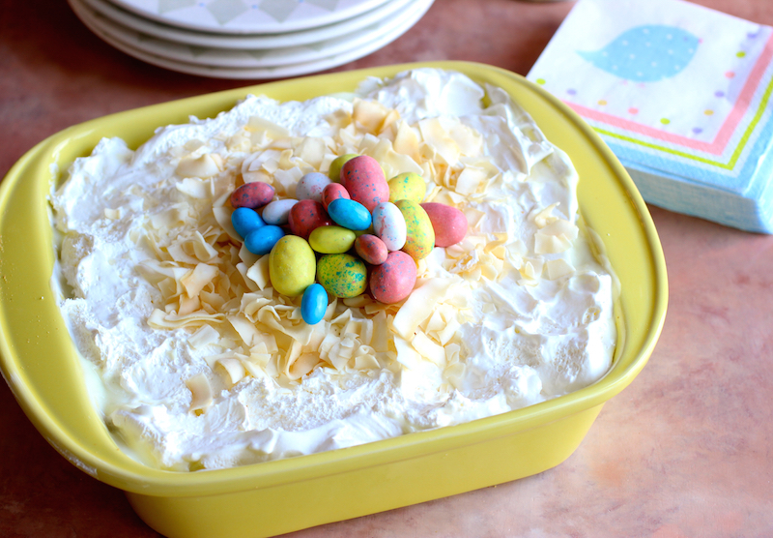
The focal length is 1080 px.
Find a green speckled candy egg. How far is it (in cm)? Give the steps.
Position in the image: (416, 230)
Edge pixels: (409, 200), (423, 257)
Span in the image = √((423 - 409)² + (257 - 200)²) = 59 px
Physical span ≈ 2.6 cm
Depth = focal length × physical span / span in the image = 1080 × 2.6 / 59 = 47.6 cm
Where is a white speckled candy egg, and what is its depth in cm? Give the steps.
Position in the image: (389, 225)
Edge pixels: (382, 202), (397, 250)
Span in the image = √((397 - 382)² + (250 - 202)²) = 50 px
Physical span ≈ 2.2 cm
Depth = focal length × physical span / span in the image = 1080 × 2.2 / 50 = 47.5 cm
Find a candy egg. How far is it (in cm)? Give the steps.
Position in the image: (292, 265)
Edge pixels: (290, 296), (293, 235)
Span in the image = √((293 - 290)² + (296 - 235)²) = 61 px
Physical span ≈ 2.7 cm
Depth = focal length × physical span / span in the image = 1080 × 2.7 / 61 = 47.8 cm
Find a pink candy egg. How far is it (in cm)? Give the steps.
Position in the image: (365, 181)
Edge pixels: (351, 159), (380, 202)
Span in the image = √((380 - 351)² + (202 - 159)²) = 52 px
Physical span ≈ 2.4 cm
Depth = focal length × physical span / span in the image = 1080 × 2.4 / 52 = 49.8 cm
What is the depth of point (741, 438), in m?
0.540
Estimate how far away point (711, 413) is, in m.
0.550
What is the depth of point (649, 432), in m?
0.540
